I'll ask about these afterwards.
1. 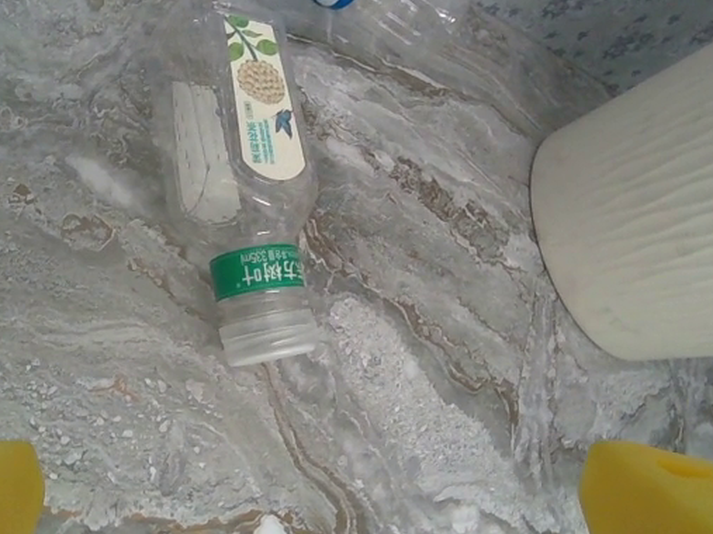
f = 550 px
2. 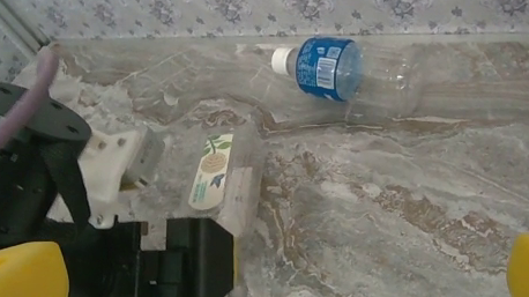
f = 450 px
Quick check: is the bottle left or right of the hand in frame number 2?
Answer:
right
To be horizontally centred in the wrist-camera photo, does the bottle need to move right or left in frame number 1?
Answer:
right
